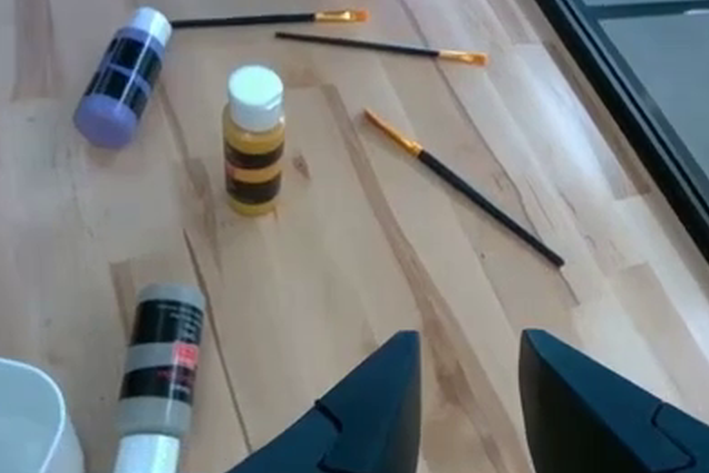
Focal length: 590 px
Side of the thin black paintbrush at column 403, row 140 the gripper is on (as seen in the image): right
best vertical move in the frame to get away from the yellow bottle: down
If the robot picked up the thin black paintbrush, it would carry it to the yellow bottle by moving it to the left in the frame.
